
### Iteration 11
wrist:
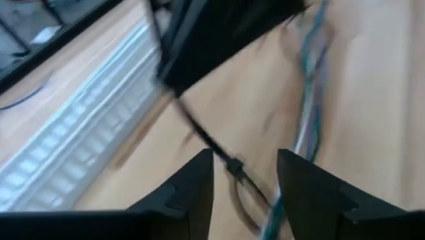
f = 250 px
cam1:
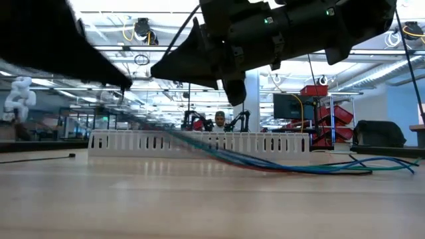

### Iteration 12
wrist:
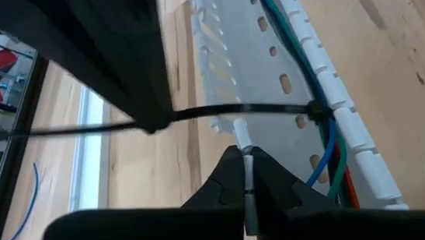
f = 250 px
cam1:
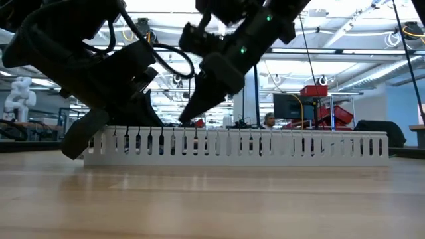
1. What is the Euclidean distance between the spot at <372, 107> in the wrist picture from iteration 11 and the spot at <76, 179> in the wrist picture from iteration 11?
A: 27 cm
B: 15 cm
A
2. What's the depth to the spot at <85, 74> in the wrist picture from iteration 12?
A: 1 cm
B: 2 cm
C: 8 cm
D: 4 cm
C
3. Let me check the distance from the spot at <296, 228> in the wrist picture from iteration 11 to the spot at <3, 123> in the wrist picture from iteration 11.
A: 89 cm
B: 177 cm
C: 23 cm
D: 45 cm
D
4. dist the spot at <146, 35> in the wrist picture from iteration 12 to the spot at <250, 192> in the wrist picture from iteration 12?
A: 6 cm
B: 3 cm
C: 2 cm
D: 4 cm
A
